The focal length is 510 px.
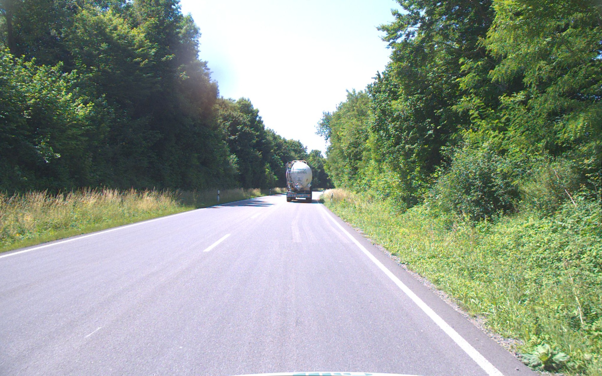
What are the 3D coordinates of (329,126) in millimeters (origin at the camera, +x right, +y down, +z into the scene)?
(3644, -8530, 77192)

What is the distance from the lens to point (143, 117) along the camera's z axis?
38.8 meters

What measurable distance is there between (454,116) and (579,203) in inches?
468

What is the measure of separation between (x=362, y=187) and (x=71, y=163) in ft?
94.6

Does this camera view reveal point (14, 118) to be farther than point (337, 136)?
No

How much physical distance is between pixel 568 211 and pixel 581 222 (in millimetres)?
735

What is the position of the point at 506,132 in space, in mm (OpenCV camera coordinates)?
(6882, -1712, 17382)

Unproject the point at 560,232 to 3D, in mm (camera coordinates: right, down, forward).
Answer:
(5622, 991, 11200)

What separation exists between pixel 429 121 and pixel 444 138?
132cm

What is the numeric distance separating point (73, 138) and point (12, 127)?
18.9 ft

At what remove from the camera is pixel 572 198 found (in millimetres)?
12819

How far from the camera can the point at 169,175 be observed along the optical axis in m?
42.2

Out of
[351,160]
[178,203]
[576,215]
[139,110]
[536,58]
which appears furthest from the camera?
[351,160]

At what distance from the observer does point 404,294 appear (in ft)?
24.1

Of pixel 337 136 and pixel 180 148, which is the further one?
pixel 337 136

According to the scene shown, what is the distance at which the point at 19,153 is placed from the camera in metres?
22.1

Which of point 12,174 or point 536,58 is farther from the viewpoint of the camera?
point 12,174

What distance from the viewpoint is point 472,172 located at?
54.5ft

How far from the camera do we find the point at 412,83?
21.0 meters

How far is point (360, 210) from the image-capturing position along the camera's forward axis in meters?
27.3

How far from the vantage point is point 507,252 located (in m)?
11.9

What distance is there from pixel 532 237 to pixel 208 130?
39709mm

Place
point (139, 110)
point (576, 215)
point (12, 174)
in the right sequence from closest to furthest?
1. point (576, 215)
2. point (12, 174)
3. point (139, 110)
